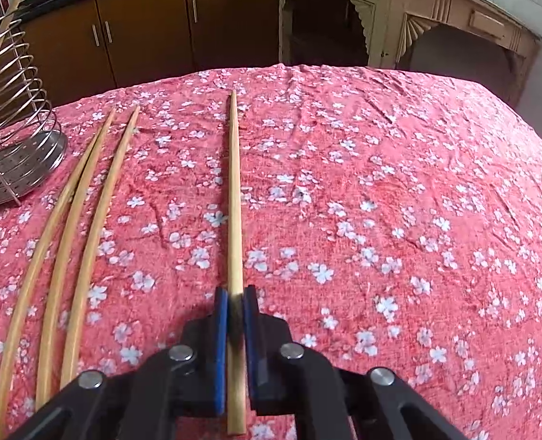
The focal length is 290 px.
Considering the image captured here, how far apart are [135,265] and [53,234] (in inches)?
2.56

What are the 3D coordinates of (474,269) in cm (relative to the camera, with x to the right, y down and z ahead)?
(12.5, 2.9, 14.4)

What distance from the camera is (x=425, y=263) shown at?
0.478 feet

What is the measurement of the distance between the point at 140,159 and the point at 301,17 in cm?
122.6

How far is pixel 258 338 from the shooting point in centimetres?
8.8

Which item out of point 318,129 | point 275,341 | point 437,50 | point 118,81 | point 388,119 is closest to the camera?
point 275,341

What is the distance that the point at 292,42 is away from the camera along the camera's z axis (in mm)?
992

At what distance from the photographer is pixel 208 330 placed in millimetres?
90

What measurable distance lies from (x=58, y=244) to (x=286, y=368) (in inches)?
5.81

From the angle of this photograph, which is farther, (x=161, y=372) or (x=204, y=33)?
(x=204, y=33)

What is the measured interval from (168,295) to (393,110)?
0.261m

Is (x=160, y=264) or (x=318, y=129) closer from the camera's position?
(x=160, y=264)

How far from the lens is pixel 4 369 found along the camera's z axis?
82mm

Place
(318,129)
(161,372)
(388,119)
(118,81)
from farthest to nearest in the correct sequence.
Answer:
(118,81) > (388,119) > (318,129) > (161,372)

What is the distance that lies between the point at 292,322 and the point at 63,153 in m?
0.201

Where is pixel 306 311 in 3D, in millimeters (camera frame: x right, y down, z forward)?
(17, 41, 126)

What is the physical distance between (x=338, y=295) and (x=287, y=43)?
1.282 meters

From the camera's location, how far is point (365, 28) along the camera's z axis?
0.570 meters

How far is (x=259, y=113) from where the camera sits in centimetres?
23.4

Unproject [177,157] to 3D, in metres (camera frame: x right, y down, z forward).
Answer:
(-0.064, -0.043, 0.191)

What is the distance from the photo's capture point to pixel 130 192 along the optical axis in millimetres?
169

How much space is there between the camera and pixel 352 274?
13.9 cm
